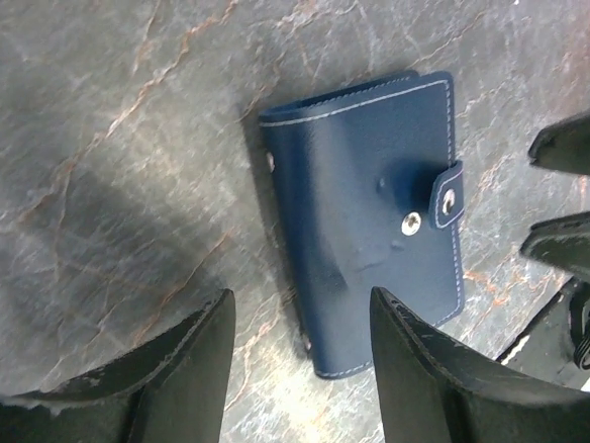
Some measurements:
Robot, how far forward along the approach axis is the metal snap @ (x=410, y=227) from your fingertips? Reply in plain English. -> Roughly 3.2 cm ahead of the tips.
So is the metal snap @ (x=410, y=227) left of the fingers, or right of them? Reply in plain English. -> I'd say right.
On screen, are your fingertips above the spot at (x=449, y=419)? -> Yes.
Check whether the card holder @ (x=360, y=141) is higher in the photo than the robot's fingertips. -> Yes.
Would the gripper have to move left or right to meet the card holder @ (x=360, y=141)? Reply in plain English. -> Right.
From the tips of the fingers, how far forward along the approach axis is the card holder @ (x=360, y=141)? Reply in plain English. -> Still 3.8 cm.
